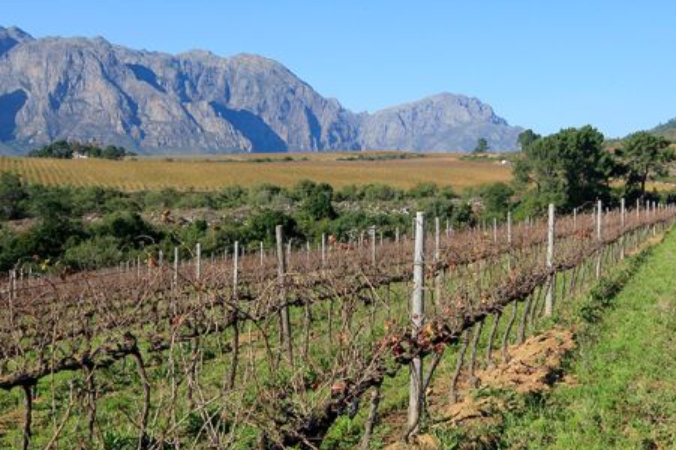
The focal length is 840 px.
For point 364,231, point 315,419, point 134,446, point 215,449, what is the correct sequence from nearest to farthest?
point 215,449 < point 315,419 < point 134,446 < point 364,231

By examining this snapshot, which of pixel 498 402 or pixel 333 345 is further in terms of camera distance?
pixel 333 345

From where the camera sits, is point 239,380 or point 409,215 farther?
point 409,215

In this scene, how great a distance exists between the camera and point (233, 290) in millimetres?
15903

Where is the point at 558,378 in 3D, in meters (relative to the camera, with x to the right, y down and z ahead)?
(3.09, 2.14, 11.55)

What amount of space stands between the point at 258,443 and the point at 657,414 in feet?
17.2

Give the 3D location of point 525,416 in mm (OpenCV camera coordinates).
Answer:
(2192, 2221, 9672)

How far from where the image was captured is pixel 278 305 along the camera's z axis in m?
13.6

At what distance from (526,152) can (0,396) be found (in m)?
52.8

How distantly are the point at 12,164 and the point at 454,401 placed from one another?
77358mm

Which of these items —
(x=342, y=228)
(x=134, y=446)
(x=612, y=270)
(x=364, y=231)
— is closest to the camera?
(x=134, y=446)

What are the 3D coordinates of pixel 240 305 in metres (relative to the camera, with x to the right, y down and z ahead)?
(-2.01, 1.68, 17.89)

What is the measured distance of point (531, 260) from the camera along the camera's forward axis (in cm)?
1808

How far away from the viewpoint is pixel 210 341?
55.6 feet

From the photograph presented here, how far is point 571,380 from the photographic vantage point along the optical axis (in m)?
11.5

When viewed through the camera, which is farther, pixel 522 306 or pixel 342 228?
pixel 342 228

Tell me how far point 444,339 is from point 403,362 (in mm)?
856

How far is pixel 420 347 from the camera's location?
909cm

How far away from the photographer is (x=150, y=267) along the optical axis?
20.1m

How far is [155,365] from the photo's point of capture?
1514cm

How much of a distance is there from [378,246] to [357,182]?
153 ft

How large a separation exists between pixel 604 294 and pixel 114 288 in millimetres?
11277

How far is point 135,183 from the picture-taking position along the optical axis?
69.0 metres
